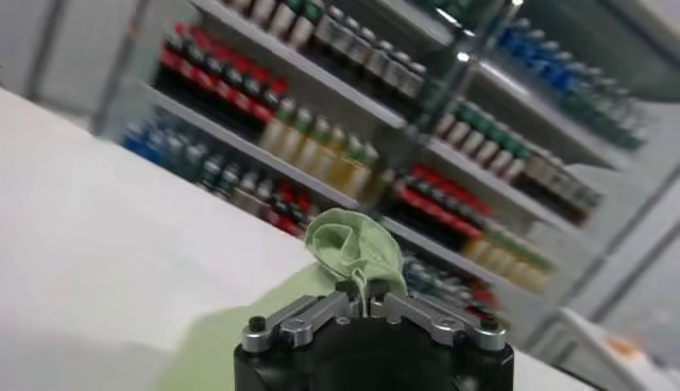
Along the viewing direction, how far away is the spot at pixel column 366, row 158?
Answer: Somewhere near 136.2 cm.
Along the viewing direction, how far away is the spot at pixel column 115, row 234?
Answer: Somewhere near 40.0 cm.
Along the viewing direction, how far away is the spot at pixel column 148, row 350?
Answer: Somewhere near 30.5 cm.
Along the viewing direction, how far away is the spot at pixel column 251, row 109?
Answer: Somewhere near 125.1 cm.
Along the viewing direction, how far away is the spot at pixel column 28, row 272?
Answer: Somewhere near 30.5 cm.
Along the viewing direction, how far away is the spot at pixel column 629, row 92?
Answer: Somewhere near 155.6 cm.
